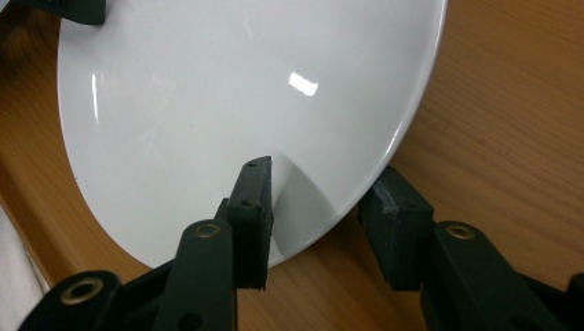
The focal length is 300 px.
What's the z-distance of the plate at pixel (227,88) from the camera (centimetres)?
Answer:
~12.6 centimetres.
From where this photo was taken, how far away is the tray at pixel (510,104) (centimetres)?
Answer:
~11.8 centimetres.
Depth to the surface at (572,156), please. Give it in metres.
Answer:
~0.109 metres.
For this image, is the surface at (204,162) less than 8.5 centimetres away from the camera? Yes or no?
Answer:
No.
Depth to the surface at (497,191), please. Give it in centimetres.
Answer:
~11.3 centimetres.
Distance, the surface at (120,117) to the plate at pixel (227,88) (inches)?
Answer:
~3.0 inches.
